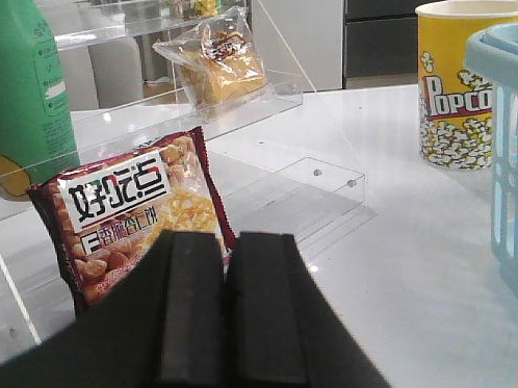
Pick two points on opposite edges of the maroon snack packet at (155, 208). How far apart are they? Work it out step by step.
True size: about 13.7 cm
Endpoints: (55, 249), (215, 185)
Apparent size = sqrt((215 - 55)^2 + (249 - 185)^2) = 172 px
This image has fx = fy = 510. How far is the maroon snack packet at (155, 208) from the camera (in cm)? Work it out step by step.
Depth = focal length * true size / apparent size = 510 * 13.7 / 172 = 40.6 cm
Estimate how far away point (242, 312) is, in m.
0.084
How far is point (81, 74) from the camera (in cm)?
157.8
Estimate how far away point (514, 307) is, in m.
0.377
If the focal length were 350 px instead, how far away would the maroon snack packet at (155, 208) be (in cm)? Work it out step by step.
Depth = focal length * true size / apparent size = 350 * 13.7 / 172 = 27.9 cm
